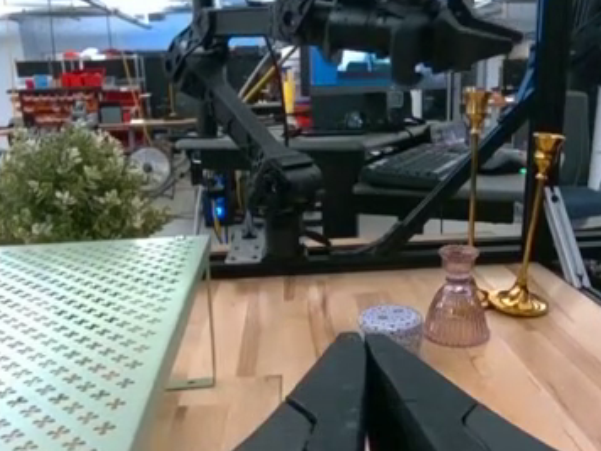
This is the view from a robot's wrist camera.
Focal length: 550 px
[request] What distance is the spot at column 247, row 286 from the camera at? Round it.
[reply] Roughly 58 cm from the viewpoint.
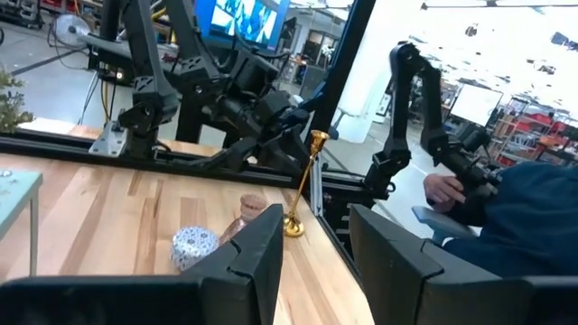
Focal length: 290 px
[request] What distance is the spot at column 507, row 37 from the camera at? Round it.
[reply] Roughly 380 cm from the viewpoint.
